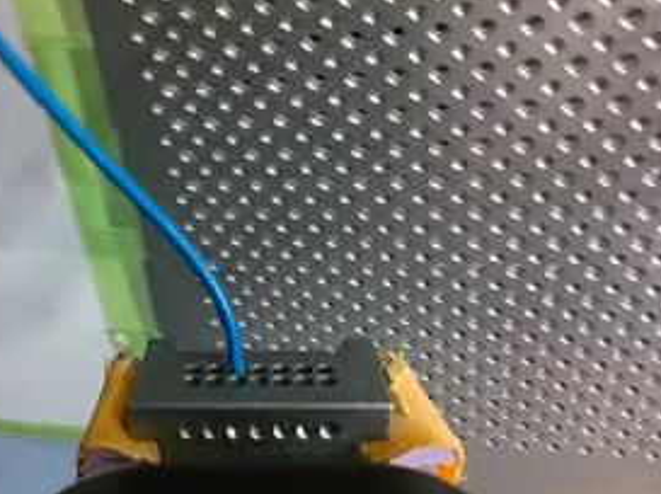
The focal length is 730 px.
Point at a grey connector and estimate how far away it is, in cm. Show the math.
Location: (265, 386)
Endpoints: (129, 399), (391, 399)
Span in the image = 391 − 129 = 262 px
Real span ≈ 4.1 cm
Depth = focal length × real span / span in the image = 730 × 4.1 / 262 = 11.4 cm
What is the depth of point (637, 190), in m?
0.359
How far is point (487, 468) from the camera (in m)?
0.521
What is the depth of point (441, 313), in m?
0.441
